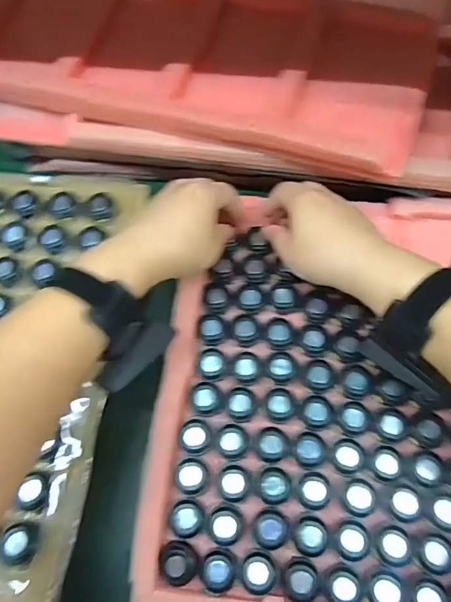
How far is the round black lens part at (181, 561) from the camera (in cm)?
33.2
